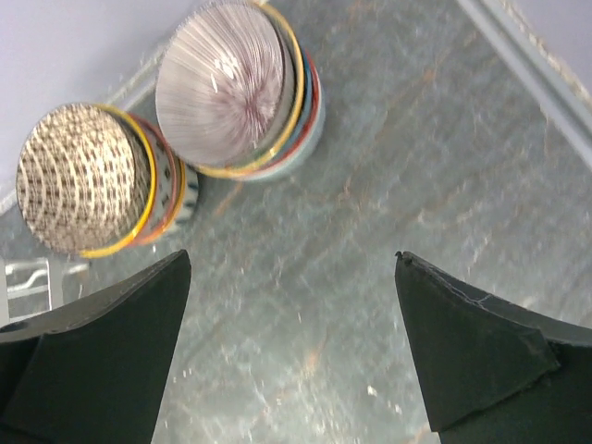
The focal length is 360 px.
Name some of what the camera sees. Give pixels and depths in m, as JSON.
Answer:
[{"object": "metal rail", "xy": [536, 65], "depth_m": 0.286}]

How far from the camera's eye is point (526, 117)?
0.938 ft

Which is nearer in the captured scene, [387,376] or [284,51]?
[284,51]

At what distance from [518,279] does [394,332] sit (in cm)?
10.5

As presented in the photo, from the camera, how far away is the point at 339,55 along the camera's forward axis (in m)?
0.340

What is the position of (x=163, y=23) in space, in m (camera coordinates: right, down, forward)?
(-0.135, -0.204, 0.365)

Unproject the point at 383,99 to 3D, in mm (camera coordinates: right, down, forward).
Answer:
(79, -111, 323)

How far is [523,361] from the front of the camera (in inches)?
2.64

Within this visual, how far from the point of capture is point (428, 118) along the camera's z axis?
1.015 feet

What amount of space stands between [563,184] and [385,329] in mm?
179

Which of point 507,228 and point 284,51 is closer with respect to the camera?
point 284,51

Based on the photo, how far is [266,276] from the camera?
13.50 inches

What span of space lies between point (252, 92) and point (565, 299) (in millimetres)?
283

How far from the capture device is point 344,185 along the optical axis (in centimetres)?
32.7

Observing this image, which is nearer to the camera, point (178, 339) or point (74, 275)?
point (178, 339)

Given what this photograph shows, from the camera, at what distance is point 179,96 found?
28.0 centimetres

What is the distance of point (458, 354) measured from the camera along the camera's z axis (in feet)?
0.306

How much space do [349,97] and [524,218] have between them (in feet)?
0.591
